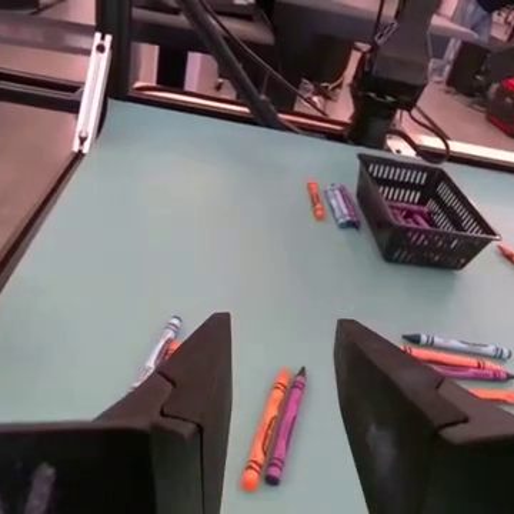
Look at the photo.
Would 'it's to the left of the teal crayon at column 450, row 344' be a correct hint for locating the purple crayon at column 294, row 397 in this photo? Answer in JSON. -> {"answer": "yes"}
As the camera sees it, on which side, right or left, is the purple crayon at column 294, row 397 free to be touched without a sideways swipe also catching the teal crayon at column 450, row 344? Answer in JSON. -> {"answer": "left"}
